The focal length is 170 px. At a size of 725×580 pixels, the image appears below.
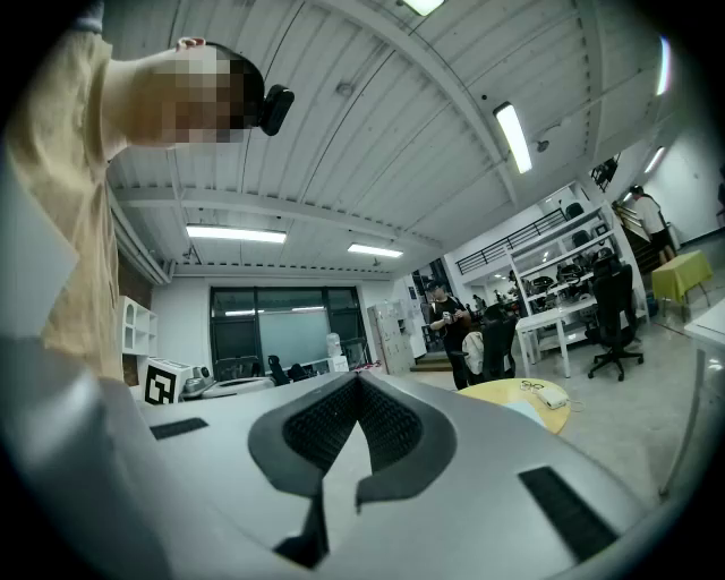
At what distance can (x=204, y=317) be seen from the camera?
2.842 meters

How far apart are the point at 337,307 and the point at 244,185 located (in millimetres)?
3689

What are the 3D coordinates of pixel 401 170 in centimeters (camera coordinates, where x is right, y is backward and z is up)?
(54.8, -196.1, 153.7)

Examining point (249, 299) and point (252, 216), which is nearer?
point (252, 216)

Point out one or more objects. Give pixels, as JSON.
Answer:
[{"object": "round table", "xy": [515, 391]}, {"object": "folder", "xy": [526, 410]}]

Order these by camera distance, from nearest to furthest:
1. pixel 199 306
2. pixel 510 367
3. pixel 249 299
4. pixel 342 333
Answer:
1. pixel 510 367
2. pixel 199 306
3. pixel 249 299
4. pixel 342 333

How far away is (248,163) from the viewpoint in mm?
1431

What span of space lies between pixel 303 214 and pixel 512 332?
2925mm

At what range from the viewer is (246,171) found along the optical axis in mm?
1510

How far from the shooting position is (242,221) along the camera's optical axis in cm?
220.5

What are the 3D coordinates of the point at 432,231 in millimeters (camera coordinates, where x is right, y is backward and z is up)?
(1648, -3633, 1277)

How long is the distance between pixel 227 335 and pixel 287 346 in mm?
1399

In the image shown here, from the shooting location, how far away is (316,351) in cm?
411.3

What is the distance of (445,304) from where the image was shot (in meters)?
2.252

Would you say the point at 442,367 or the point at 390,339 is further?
the point at 390,339

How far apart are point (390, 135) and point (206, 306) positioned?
438.3 cm

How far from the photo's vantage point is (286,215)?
2.128 metres

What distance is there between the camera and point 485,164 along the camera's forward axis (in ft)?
6.206
